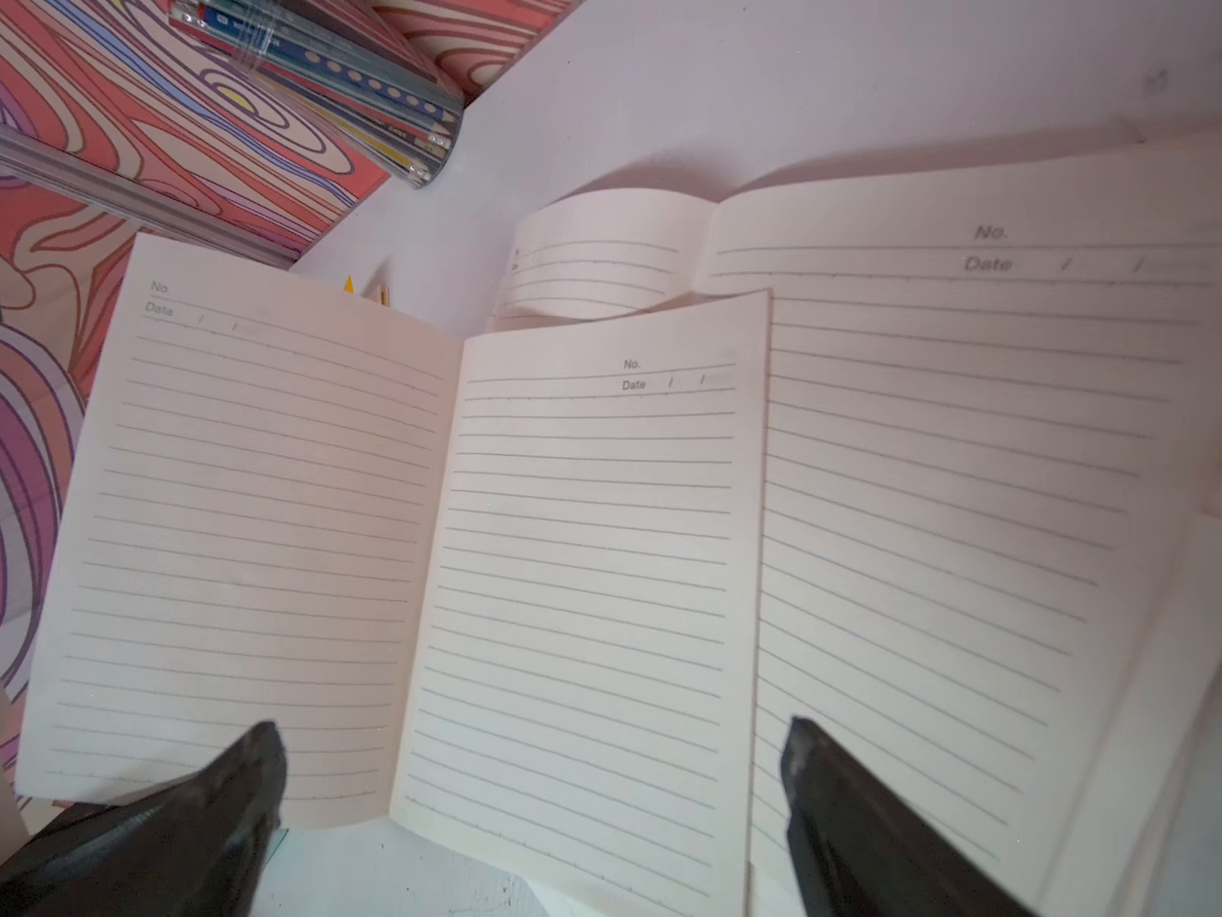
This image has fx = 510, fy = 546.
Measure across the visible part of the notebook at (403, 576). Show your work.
Physical span ~ 26.9 cm
Opposite edges: (57, 544), (754, 609)
Span in the image = sqrt((754 - 57)**2 + (609 - 544)**2) = 700 px
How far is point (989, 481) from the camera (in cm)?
13.7
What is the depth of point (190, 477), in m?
0.217
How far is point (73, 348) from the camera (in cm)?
63.4
